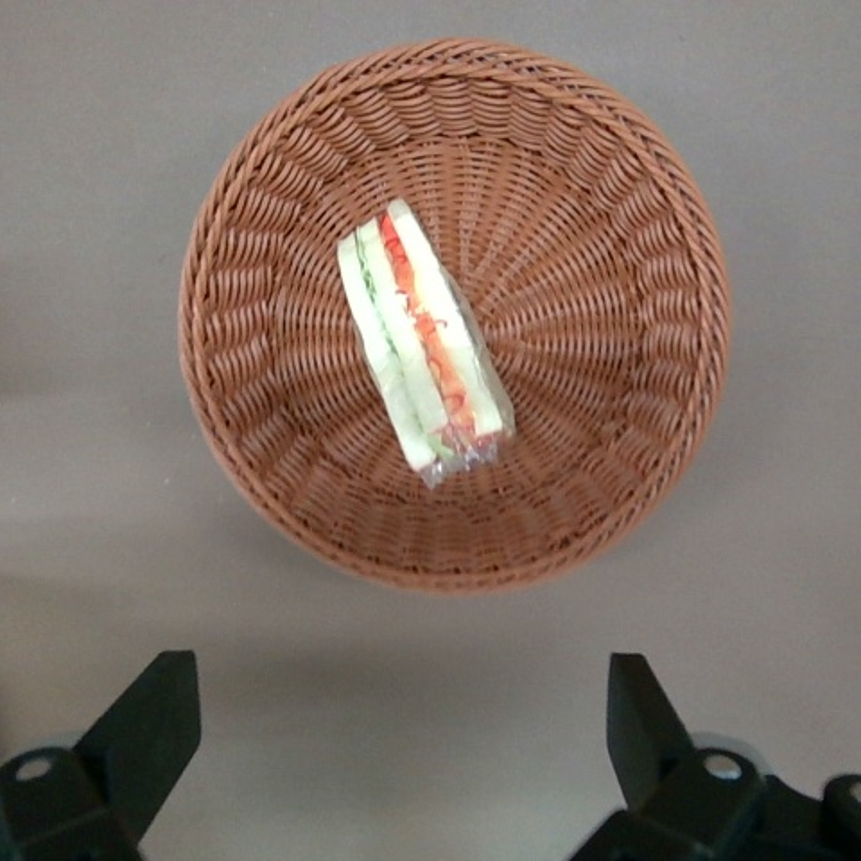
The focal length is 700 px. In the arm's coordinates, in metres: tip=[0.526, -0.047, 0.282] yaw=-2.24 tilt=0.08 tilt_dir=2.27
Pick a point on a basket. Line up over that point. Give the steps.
Basket: pixel (553, 198)
Going straight down, the gripper lands at: (435, 478)
Offset right in the image ~ 0.063 m
Offset up in the image ~ 0.126 m
Image right, in the arm's axes = (cos(yaw), sin(yaw)) = (cos(-2.24), sin(-2.24)) = (-0.620, -0.784)
Image up, in the arm's axes = (-sin(yaw), cos(yaw)) = (0.784, -0.620)
Move = offset right * image right + offset up * image up = 0.063 * (-0.620, -0.784) + 0.126 * (0.784, -0.620) = (0.060, -0.128) m
New position = tip + move = (0.526, -0.047) + (0.060, -0.128) = (0.586, -0.175) m
Length of the move = sqrt(0.060**2 + (-0.128)**2) = 0.141 m
Lined up already (within 0.02 m)? 0.141 >= 0.02, so no
